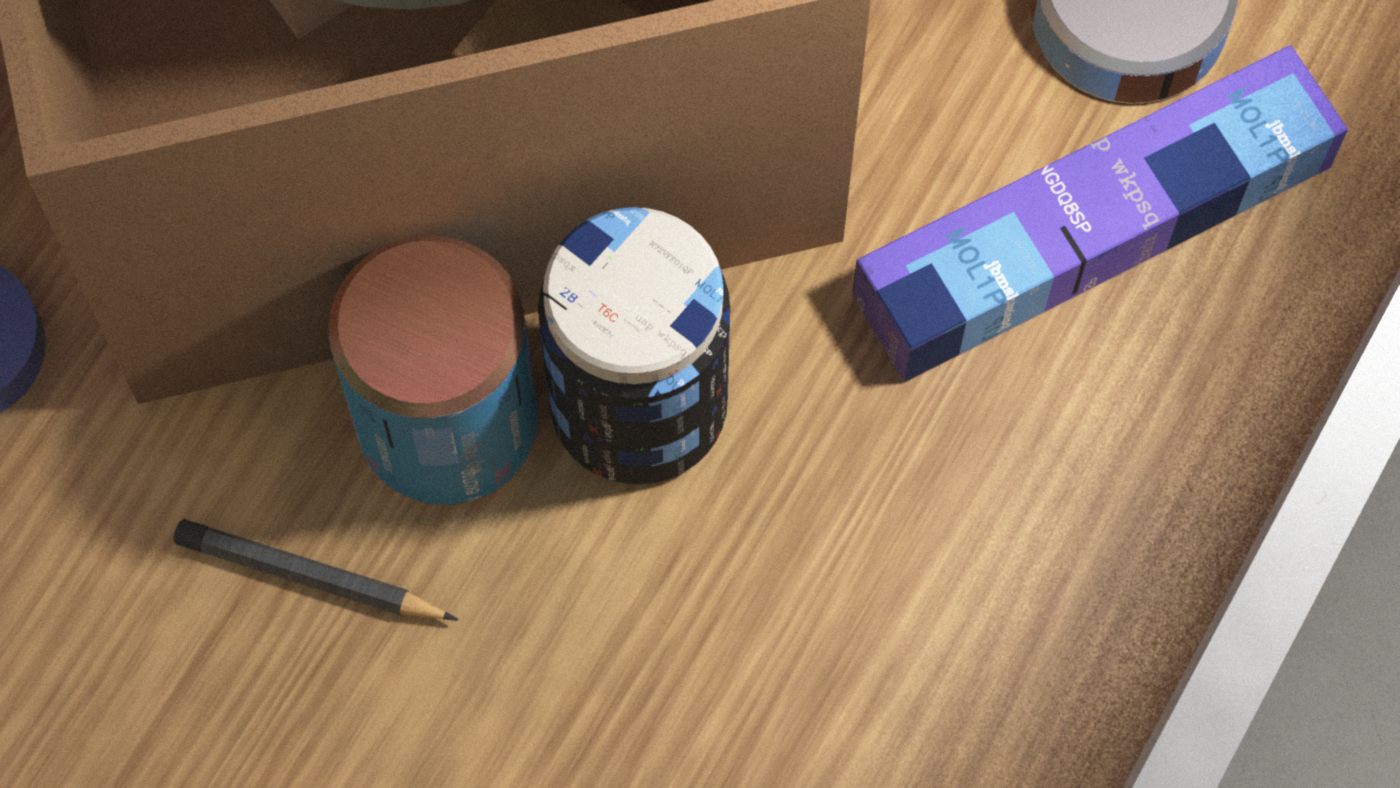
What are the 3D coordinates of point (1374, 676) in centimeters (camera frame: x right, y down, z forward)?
(46.7, 19.6, 208.5)

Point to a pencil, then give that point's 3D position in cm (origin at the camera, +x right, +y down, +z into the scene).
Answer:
[304, 571], at (-15.8, 7.1, 120.1)

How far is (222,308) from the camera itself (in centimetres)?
117.0

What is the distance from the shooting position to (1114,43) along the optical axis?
1.26 metres

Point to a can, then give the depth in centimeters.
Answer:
[435,368], 112.5 centimeters

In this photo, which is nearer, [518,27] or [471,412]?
[471,412]

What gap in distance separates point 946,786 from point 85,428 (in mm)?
379

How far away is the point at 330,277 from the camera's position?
116.9 cm

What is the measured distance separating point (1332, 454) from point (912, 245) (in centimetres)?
38.4

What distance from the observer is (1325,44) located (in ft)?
4.25

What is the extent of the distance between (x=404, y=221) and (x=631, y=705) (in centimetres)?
21.3

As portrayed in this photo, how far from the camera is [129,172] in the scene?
104.7 centimetres

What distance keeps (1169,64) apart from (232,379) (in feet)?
1.34

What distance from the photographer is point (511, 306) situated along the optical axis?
1.13 metres

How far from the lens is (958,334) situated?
122.0 cm

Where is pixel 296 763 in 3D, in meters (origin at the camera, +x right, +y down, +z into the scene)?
(-0.159, 0.145, 1.183)

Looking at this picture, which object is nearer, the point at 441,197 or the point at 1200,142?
the point at 441,197

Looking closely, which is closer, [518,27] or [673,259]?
[673,259]

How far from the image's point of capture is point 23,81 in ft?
3.43
